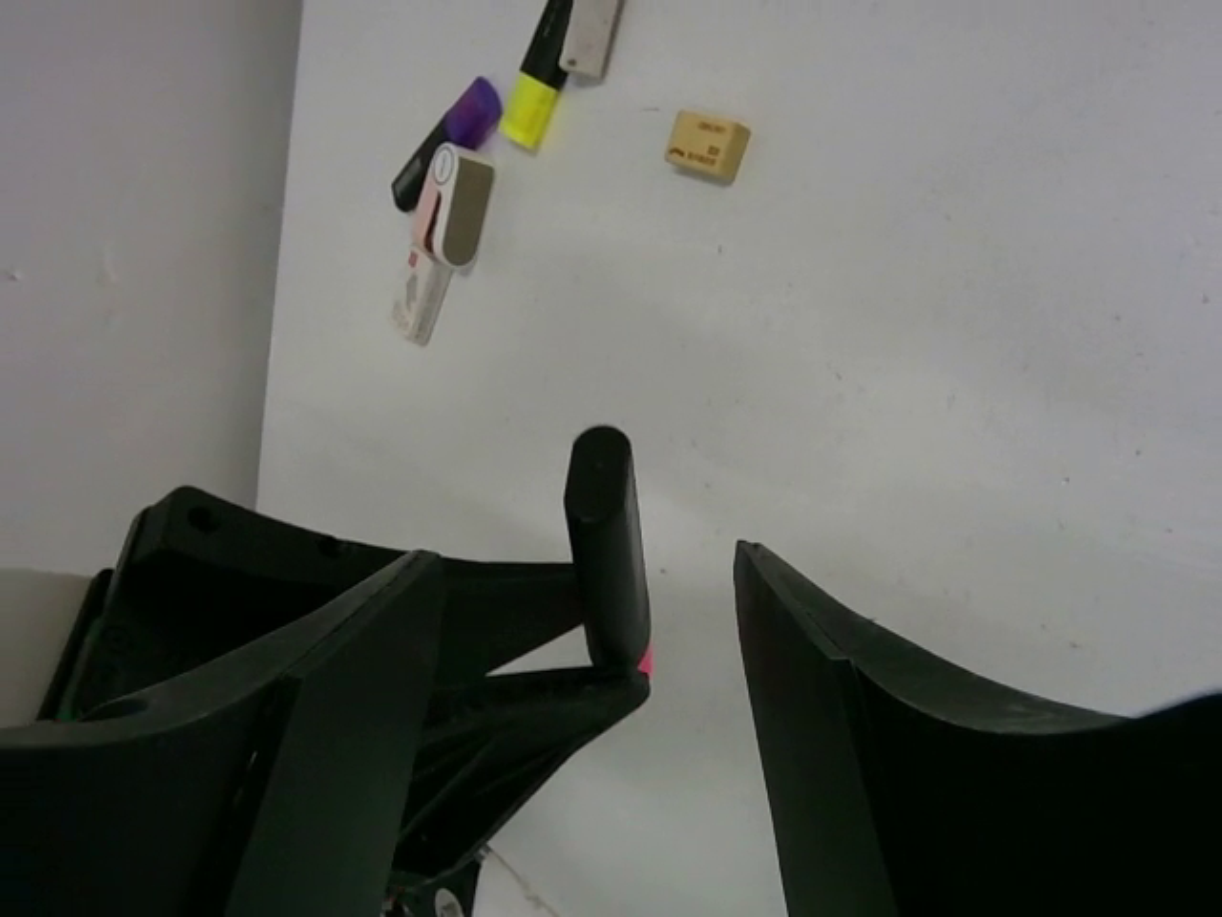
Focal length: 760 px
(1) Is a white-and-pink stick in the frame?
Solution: yes
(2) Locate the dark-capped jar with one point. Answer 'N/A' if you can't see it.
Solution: N/A
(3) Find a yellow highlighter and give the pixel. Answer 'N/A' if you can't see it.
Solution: column 537, row 96
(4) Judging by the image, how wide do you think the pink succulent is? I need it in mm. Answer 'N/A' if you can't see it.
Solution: N/A
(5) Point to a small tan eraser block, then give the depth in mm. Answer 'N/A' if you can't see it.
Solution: column 707, row 146, 315 mm
